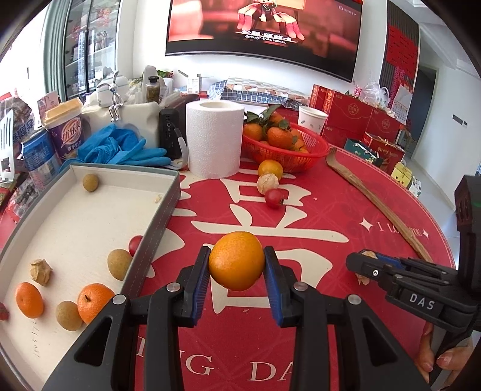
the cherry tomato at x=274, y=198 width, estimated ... 2 cm
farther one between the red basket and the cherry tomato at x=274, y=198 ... The red basket
